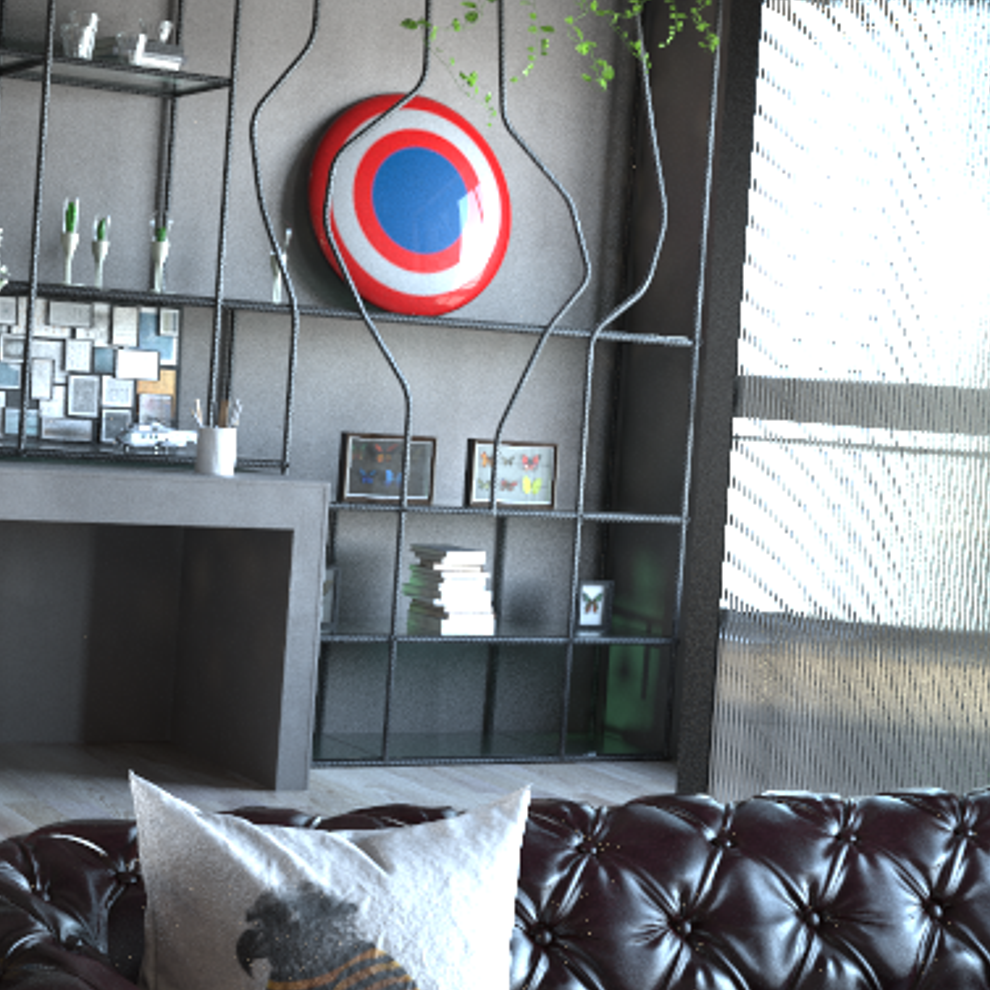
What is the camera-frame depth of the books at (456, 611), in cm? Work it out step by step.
Edges: (409, 606), (493, 608)
Actual size parallel to the image plane ≈ 26.9 cm
Size in pixels = sqrt((493 - 409)^2 + (608 - 606)^2) = 84 px
Focal length ≈ 2330 px
Distance = focal length * actual size / size in pixels = 2330 * 26.9 / 84 = 746.2 cm
